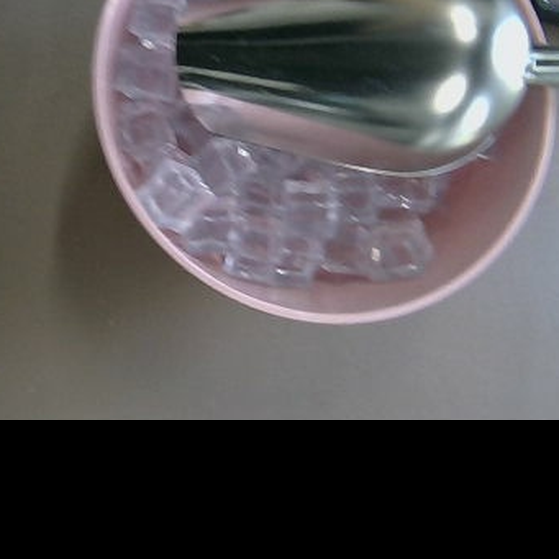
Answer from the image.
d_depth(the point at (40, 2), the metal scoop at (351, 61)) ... 0.072 m.
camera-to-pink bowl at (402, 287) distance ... 0.347 m.
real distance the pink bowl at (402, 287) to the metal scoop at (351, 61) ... 0.105 m.
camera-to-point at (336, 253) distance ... 0.350 m.
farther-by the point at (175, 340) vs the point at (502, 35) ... 0.062 m.
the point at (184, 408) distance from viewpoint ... 0.374 m.
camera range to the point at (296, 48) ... 0.312 m.
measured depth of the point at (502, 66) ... 0.317 m.
